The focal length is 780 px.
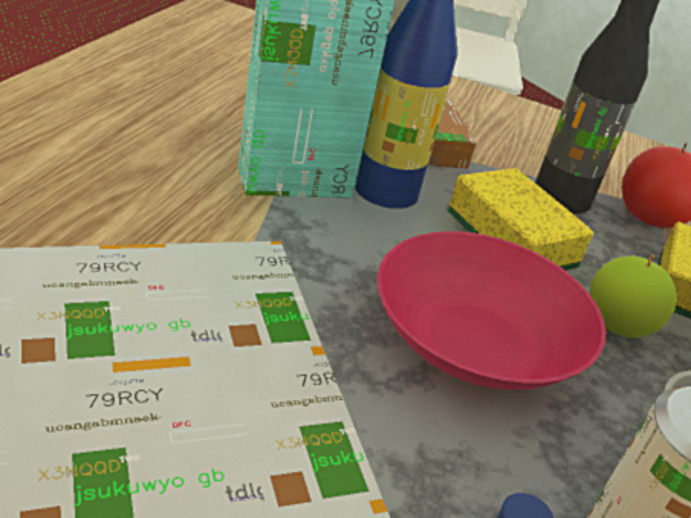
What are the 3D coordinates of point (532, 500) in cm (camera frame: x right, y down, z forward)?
(10.2, 13.2, 41.6)

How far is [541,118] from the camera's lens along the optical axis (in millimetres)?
917

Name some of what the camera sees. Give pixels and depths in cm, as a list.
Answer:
- bottle (415,77): 61.5 cm
- bowl (489,310): 58.2 cm
- sponge (519,216): 63.8 cm

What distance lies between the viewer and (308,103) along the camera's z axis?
621mm

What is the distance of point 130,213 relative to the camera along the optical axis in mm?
611

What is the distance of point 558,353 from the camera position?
0.540 metres

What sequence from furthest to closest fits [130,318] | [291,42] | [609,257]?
[609,257] → [291,42] → [130,318]

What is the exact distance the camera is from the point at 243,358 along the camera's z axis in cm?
50.1

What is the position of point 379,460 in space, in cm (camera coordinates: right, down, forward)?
(2.0, 11.8, 45.2)

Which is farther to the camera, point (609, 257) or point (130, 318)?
point (609, 257)

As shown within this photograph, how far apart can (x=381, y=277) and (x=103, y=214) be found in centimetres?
22.6

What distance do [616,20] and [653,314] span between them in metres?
0.262

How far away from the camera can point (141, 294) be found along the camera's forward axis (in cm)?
53.4

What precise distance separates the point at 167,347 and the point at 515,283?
26.4cm

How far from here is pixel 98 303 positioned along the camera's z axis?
1.704 feet

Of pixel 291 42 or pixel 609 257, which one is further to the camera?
pixel 609 257

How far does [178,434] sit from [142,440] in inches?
0.76

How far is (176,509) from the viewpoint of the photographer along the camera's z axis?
1.321ft
